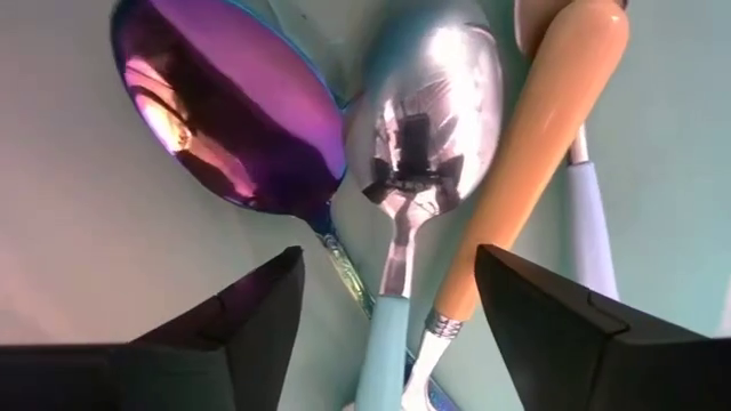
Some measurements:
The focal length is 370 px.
1. If I'm looking through this camera, how far away is the orange-handled utensil at <537, 136>? Use a full sentence.
Relative to the camera, the orange-handled utensil at <537, 136> sits at a depth of 3.9 in.
2. Please tell me the depth of the purple spoon at <229, 114> as seen from the camera. Use a full sentence.
From where the picture was taken, the purple spoon at <229, 114> is about 3.5 in away.
3. closer to camera: the silver spoon at <417, 126> or pixel <608, 309>? Use a full sentence.
In the comparison between the silver spoon at <417, 126> and pixel <608, 309>, the closer to the camera is pixel <608, 309>.
4. How much distance separates the camera from pixel <476, 172>? Use a full sentence.
The camera is separated from pixel <476, 172> by 3.8 in.
5. what's the real distance pixel <239, 186> to the purple spoon at <229, 114>
Use a full sentence.
The vector from pixel <239, 186> to the purple spoon at <229, 114> has a length of 0.7 in.
6. What's farther from the viewpoint: pixel <454, 148> or pixel <610, 238>? Use a full sentence.
Of pixel <454, 148> and pixel <610, 238>, the more remote from the camera is pixel <610, 238>.
